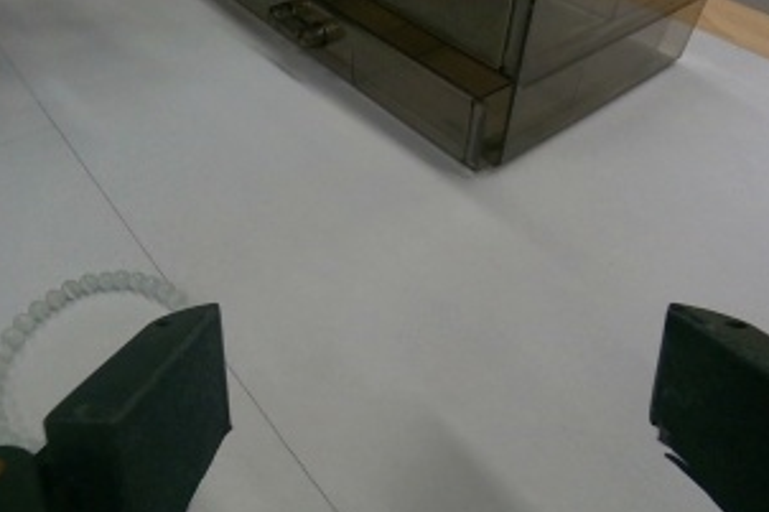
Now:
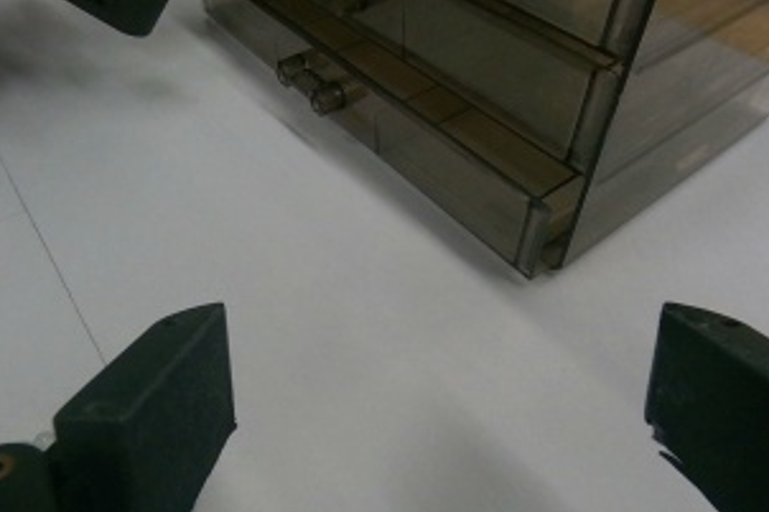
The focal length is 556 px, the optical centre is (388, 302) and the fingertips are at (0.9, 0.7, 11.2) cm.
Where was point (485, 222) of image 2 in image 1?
[441, 133]
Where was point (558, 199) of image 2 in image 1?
[495, 102]
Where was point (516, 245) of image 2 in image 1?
[464, 143]
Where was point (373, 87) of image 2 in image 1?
[351, 24]
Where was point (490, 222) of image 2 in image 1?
[445, 133]
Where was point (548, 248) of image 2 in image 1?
[490, 150]
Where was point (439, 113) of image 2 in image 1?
[411, 47]
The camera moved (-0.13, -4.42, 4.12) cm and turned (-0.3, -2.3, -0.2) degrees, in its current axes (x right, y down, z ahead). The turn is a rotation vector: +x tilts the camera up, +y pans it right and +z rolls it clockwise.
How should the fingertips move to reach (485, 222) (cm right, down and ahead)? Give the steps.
In image 1: (441, 133)
Lens distortion: small
Corrected for the turn = (441, 133) rotated by (0.3, 2.3, 0.2) degrees = (464, 129)
Shift in y = 129 - 222 = -93 px
Pixels from centre = 129 - 302 = -173 px
Depth = (focal length * move down - pixels from centre * move ahead) / shift = (556 * (-4.42) - (-173) * 4.12) / (-93) = (-2457.52 - (-712.76)) / (-93) = -1744.76 / (-93) = 18.8 cm
Right of the camera = (x - centre x) * depth / focal length = (485 - 388) * 18.8 / 556 = 3.3 cm
Down from the camera = (y - centre y) * depth / focal length = (222 - 302) * 18.8 / 556 = -2.7 cm
Offset = (right, down, depth) - fingertips = (3.3, -2.7, 18.8) - (0.9, 0.7, 11.2) = (2.4, -3.4, 7.6) cm
Would closing now pinch that exact spot? no
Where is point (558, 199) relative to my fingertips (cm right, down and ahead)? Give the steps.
In image 1: (495, 102)
Lens distortion: small
Corrected for the turn = (495, 102) rotated by (0.3, 2.3, 0.2) degrees = (519, 97)
Shift in y = 97 - 199 = -102 px
Pixels from centre = 97 - 302 = -205 px
Depth = (focal length * move down - pixels from centre * move ahead) / shift = (556 * (-4.42) - (-205) * 4.12) / (-102) = (-2457.52 - (-844.6)) / (-102) = -1612.92 / (-102) = 15.8 cm
Right of the camera = (x - centre x) * depth / focal length = (558 - 388) * 15.8 / 556 = 4.8 cm
Down from the camera = (y - centre y) * depth / focal length = (199 - 302) * 15.8 / 556 = -2.9 cm
Offset = (right, down, depth) - fingertips = (4.8, -2.9, 15.8) - (0.9, 0.7, 11.2) = (3.9, -3.6, 4.6) cm
Would closing now pinch that exact spot? no
